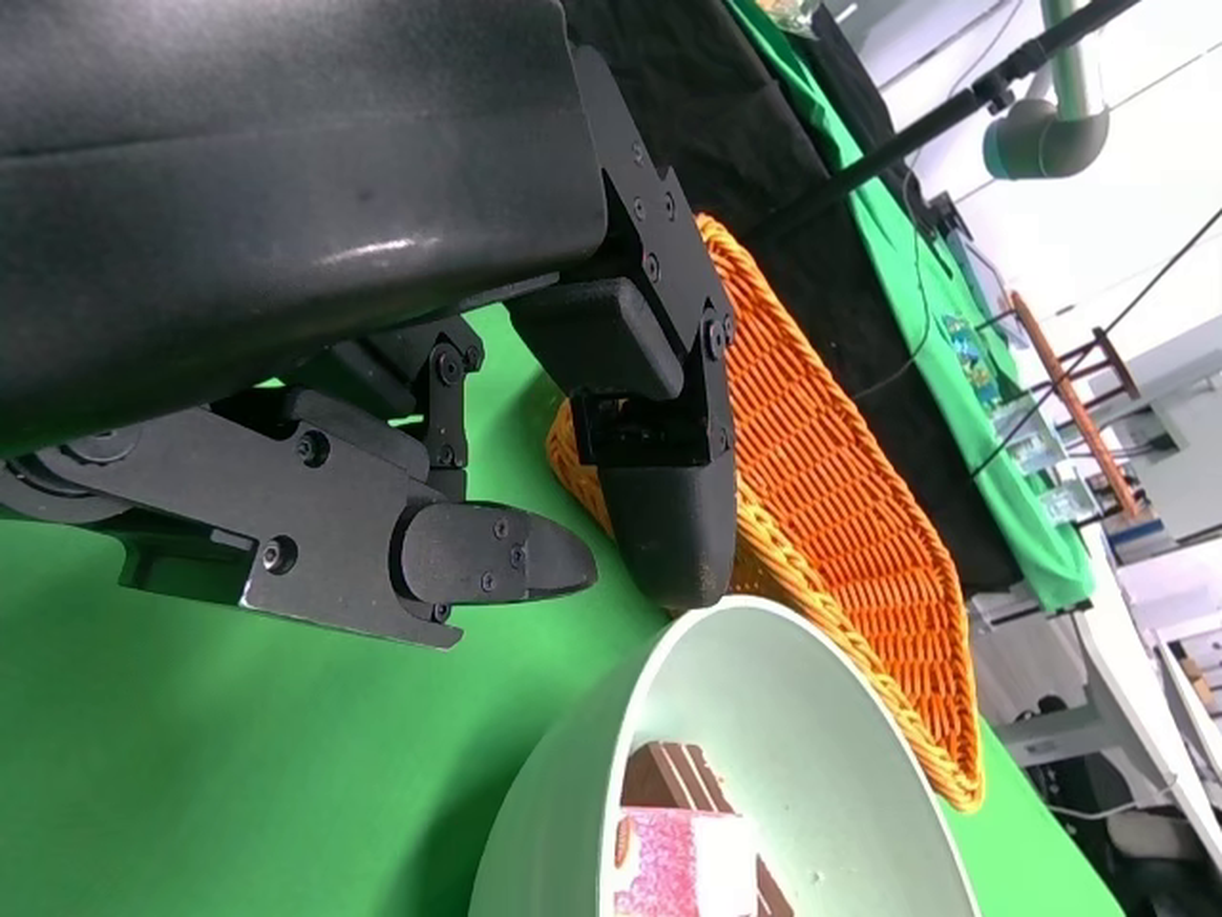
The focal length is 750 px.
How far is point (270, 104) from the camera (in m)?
0.065
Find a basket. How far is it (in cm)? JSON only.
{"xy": [837, 543], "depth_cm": 48.0}
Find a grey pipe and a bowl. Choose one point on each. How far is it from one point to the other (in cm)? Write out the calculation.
Grey pipe: pixel (1041, 138), depth ≈ 122.8 cm
Bowl: pixel (739, 679), depth ≈ 28.6 cm
Difference in the image plane ≈ 89.5 cm
Depth difference = 122.8 - 28.6 = 94.2 cm
Total distance = √(difference in the image plane² + depth difference²) = √(89.5² + 94.2²) = 129.9 cm
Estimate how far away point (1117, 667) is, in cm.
116.3
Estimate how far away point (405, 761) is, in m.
0.231
